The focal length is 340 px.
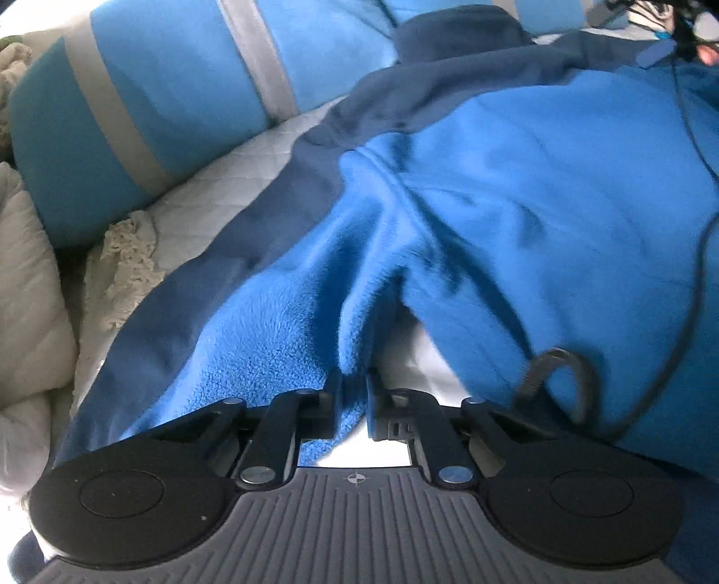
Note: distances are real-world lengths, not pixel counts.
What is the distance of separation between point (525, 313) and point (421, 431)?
0.294 feet

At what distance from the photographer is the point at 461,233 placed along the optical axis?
17.2 cm

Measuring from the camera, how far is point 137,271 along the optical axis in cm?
30.8

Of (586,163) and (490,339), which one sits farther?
(586,163)

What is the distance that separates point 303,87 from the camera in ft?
1.184

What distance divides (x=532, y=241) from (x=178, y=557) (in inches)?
7.09

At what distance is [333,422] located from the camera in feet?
0.315

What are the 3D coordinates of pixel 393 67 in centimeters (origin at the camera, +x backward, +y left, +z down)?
(-27.2, -3.7, -23.3)

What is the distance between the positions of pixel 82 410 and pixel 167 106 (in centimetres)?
34.4

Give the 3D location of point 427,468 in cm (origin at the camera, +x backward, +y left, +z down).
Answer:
(-6.2, -1.5, 3.5)

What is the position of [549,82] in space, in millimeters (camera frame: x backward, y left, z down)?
(-246, -200, -226)

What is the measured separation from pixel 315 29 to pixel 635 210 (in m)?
0.393

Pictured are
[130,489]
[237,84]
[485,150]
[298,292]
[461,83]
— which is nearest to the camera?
[130,489]

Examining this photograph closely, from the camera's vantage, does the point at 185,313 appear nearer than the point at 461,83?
Yes

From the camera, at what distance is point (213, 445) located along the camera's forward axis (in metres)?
0.068

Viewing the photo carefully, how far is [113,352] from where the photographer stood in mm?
217

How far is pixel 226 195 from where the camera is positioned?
336mm

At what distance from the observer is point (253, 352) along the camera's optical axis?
6.23 inches

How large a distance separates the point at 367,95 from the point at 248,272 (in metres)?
0.203

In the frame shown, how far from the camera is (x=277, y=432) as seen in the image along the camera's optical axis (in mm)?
75

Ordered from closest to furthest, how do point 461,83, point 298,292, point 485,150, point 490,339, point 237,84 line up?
point 490,339 < point 298,292 < point 485,150 < point 461,83 < point 237,84

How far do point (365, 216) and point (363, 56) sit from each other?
30.6 centimetres
